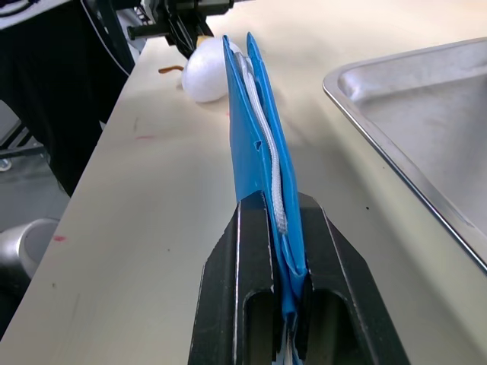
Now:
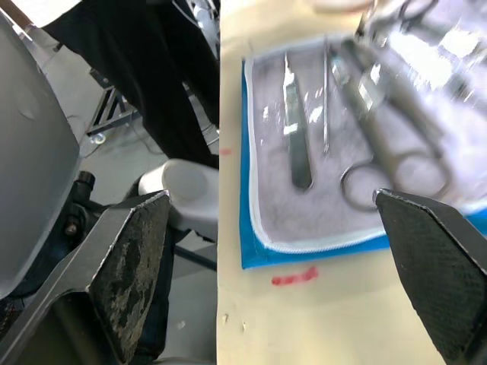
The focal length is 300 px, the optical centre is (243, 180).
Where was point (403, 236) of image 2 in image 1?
on the gripper
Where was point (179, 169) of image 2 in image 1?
[50, 229]
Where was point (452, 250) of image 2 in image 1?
on the gripper
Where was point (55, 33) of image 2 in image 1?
out of view
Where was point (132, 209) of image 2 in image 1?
on the gripper
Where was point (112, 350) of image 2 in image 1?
on the gripper
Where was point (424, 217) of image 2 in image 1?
on the gripper
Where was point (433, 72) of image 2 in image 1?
hidden
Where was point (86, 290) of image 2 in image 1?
on the gripper
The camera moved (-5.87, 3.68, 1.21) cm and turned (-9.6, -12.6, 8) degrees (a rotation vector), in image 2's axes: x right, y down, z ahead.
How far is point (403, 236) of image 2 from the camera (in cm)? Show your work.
Same point in image 1: it moves with the camera, so can't triangulate
Depth ≈ 8.2 cm
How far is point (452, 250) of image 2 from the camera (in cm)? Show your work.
Same point in image 1: it moves with the camera, so can't triangulate
Depth ≈ 6.2 cm
